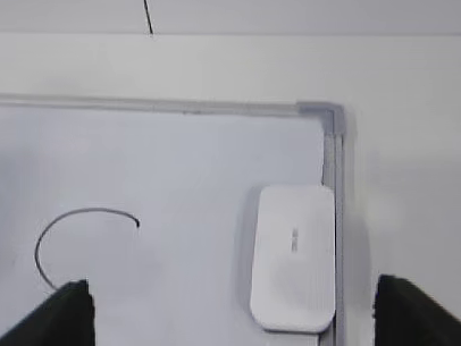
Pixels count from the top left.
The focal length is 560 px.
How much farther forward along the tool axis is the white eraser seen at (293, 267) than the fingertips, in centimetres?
27
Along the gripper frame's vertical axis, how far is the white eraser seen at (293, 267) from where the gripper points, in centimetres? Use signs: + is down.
15
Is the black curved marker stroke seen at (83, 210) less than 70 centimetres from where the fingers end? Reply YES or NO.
YES
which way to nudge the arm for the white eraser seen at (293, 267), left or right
right
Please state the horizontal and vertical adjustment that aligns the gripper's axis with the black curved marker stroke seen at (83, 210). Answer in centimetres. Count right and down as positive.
[-13, 14]
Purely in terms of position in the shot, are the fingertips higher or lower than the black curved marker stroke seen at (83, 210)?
lower
